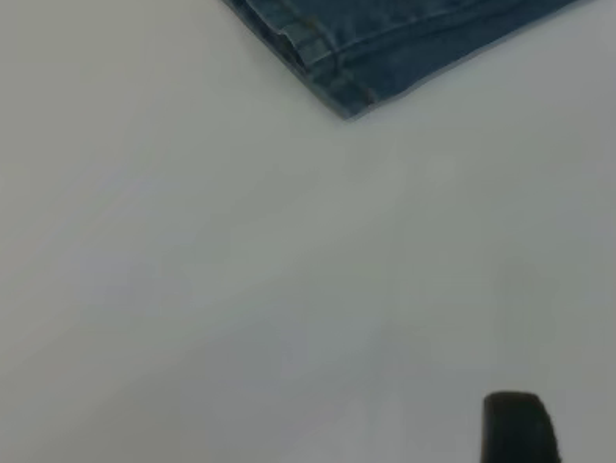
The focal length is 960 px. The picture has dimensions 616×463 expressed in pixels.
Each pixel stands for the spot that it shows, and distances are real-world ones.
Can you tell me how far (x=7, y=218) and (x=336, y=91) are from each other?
6.59 inches

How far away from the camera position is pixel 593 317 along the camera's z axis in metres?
0.43

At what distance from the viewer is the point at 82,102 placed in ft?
1.63

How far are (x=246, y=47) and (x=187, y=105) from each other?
0.05 m

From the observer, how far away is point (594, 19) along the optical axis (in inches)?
20.00

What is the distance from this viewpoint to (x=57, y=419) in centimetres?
42.5

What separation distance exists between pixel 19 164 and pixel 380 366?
0.662 feet

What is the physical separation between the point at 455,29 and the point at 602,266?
5.74 inches

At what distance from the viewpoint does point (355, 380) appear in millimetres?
425

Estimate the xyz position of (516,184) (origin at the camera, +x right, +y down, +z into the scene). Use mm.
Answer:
(102, -23, 464)

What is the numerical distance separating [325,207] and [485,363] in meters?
0.11

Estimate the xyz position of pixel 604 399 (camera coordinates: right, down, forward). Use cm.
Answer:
(13.1, 7.5, 41.7)

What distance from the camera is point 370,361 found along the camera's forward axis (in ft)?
1.41

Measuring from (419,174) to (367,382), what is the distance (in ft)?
0.36

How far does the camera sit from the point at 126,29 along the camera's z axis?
516 millimetres

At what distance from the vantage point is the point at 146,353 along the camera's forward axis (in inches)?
17.16

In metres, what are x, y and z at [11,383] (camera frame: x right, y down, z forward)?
(-0.128, 0.066, 0.432)

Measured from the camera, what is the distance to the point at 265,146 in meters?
0.48
